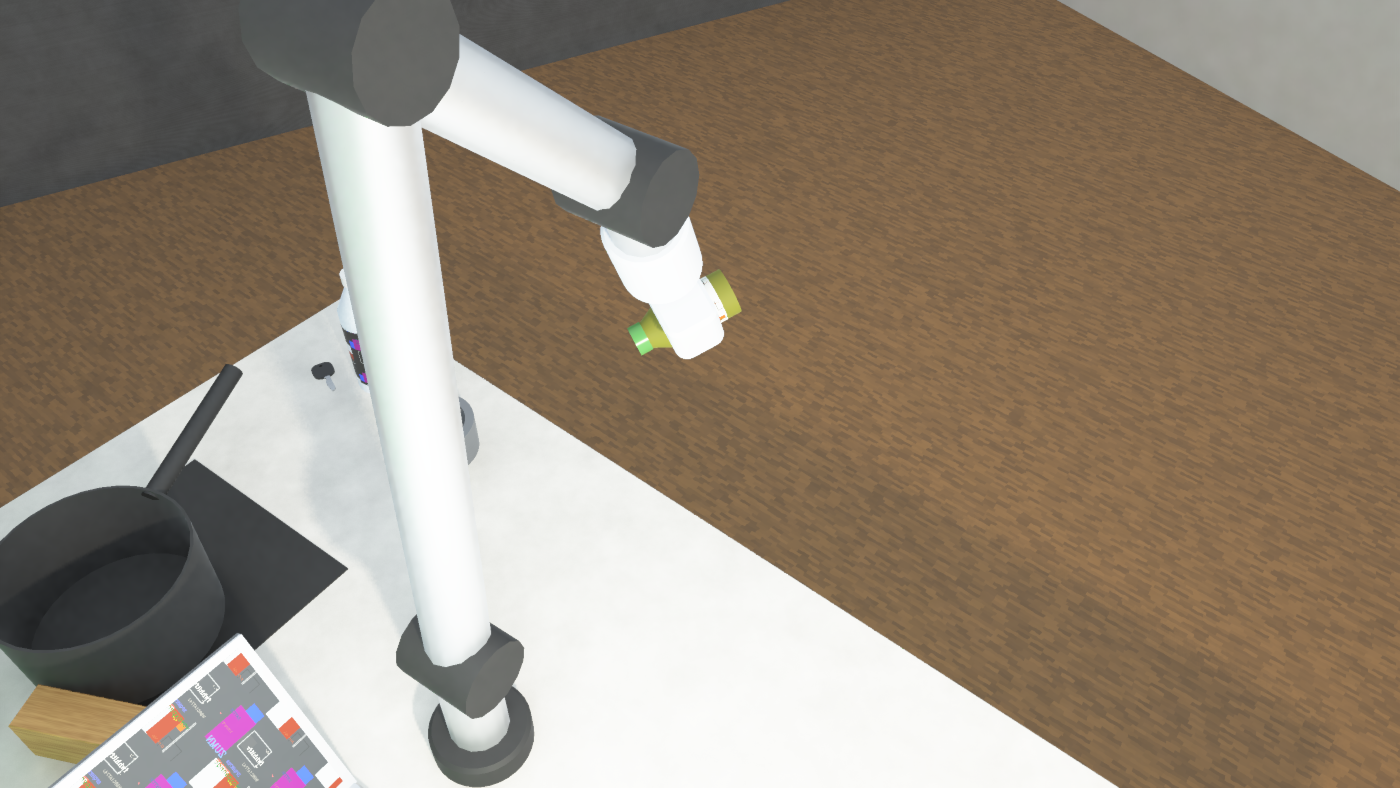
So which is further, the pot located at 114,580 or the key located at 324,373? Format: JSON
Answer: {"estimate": "key"}
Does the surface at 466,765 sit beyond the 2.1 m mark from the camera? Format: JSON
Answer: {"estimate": false}
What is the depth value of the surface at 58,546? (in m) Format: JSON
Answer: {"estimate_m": 1.13}
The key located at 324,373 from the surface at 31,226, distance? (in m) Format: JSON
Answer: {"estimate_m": 2.20}
